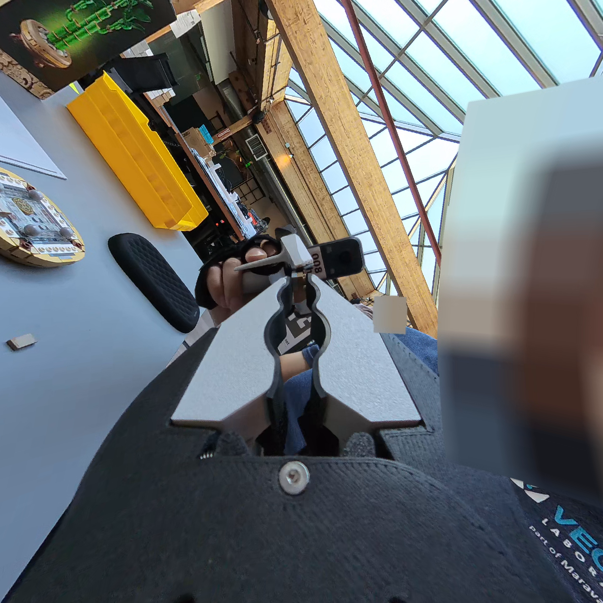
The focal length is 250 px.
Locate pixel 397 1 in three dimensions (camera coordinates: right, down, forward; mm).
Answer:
(1503, -4722, 3977)

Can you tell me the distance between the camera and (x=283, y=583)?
0.126 feet

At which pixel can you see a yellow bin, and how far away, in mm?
(137,156), 534 mm

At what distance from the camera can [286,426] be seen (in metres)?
0.34

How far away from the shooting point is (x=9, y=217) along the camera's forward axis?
0.21m

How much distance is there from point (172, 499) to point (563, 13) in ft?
19.33

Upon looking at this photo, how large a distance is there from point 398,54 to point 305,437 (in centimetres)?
685.3

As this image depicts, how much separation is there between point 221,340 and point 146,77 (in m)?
2.95

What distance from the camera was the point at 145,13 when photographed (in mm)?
394

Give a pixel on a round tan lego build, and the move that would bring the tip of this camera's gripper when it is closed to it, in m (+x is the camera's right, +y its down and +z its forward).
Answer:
(35, 225), offset (-0.234, -0.053, 0.070)

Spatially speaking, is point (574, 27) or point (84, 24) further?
point (574, 27)

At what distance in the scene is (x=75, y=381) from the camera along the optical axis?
0.672 ft

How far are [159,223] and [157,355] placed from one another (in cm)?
37.9

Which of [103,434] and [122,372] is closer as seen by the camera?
[103,434]

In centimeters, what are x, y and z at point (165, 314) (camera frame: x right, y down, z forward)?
(-21.1, 2.1, 39.3)

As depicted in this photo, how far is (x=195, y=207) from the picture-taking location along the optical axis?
75.4 cm

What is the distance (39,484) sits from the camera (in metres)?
0.15

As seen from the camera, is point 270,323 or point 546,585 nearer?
point 546,585

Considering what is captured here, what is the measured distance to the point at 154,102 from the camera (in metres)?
2.97
